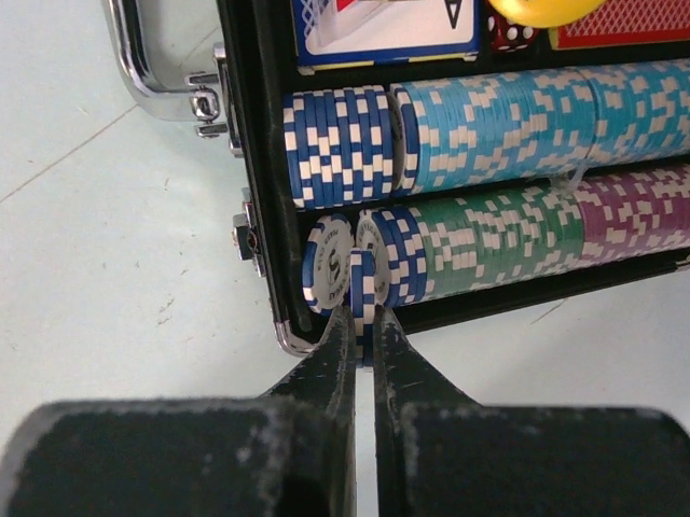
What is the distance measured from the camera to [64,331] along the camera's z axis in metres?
0.19

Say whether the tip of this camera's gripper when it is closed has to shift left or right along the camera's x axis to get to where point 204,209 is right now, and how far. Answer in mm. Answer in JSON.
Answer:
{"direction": "left", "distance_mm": 63}

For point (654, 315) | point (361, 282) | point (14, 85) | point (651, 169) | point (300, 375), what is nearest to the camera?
point (300, 375)

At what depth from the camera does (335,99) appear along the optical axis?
0.15 m

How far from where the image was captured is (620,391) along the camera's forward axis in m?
0.28

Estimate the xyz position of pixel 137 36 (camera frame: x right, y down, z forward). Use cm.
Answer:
(-6.9, -7.5, 15.8)

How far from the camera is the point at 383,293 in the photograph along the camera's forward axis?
0.556 feet

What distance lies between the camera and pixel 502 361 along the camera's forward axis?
252mm

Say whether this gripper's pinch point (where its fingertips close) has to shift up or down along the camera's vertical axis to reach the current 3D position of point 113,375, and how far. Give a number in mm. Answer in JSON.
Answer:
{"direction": "down", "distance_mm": 33}

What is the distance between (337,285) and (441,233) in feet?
0.14

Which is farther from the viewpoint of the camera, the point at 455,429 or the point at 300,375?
the point at 300,375

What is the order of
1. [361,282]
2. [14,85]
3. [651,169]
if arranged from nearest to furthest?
[361,282], [14,85], [651,169]

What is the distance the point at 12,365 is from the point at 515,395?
247 millimetres

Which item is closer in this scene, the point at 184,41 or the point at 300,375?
the point at 300,375

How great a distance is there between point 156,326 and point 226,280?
0.04 meters

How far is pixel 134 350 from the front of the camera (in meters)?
0.20

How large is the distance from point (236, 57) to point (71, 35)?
6.4cm

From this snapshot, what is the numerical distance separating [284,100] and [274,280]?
2.40 inches

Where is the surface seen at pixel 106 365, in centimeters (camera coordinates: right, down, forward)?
(-10.1, 4.6, 20.1)

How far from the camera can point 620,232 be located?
18.0cm

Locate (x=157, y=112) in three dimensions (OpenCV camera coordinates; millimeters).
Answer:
(-62, -49, 158)

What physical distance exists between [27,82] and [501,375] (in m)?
0.25

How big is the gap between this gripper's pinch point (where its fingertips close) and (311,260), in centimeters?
2.9

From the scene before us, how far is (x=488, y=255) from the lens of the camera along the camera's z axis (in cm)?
17.0

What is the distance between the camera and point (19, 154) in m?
0.17

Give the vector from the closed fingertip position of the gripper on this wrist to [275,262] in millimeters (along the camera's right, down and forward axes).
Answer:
(-31, -16, 16)
